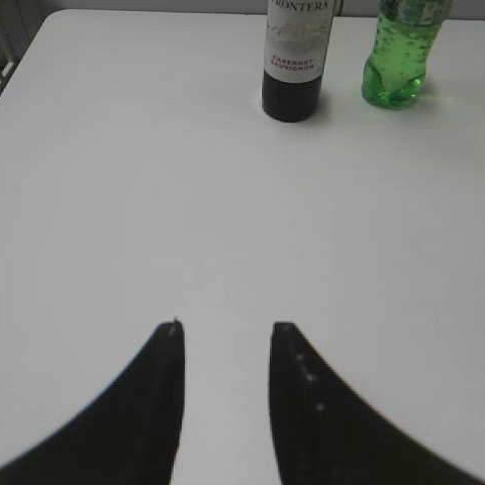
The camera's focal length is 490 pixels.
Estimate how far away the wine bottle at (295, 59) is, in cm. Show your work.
Real size: about 6.2 cm
Edge pixels: (264, 57), (324, 62)
Size in pixels = sqrt((324 - 264)^2 + (62 - 57)^2) = 60 px
Distance from the camera = focal length * real size / size in pixels = 490 * 6.2 / 60 = 50.6 cm
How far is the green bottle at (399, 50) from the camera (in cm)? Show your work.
Real size: about 5.7 cm
Edge pixels: (374, 44), (428, 57)
Size in pixels = sqrt((428 - 374)^2 + (57 - 44)^2) = 56 px
Distance from the camera = focal length * real size / size in pixels = 490 * 5.7 / 56 = 49.9 cm
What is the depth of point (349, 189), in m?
0.480
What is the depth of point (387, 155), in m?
0.510
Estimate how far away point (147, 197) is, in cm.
48.1
